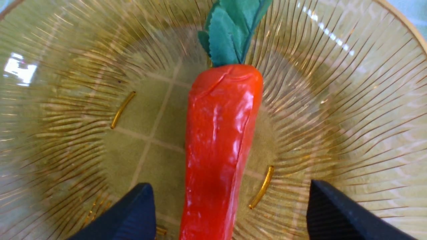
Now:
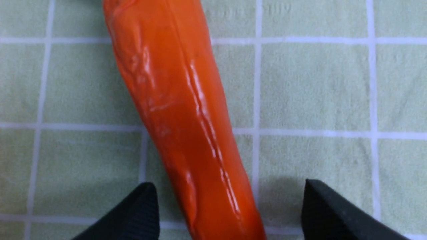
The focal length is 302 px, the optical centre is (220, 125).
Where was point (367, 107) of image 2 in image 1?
out of view
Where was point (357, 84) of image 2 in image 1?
out of view
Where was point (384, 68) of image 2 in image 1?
out of view
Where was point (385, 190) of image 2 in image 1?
out of view
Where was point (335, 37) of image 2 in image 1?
out of view
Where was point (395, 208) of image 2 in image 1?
out of view
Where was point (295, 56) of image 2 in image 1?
out of view
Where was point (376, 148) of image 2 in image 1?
out of view
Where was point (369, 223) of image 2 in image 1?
on the gripper
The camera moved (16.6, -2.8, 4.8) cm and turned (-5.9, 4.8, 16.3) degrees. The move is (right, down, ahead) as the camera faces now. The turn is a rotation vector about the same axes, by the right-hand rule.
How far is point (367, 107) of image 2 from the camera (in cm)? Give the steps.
Same point in image 1: out of view, so can't triangulate
Depth ≈ 11.7 cm
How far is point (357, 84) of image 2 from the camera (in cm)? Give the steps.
Same point in image 1: out of view, so can't triangulate
Depth ≈ 11.8 cm
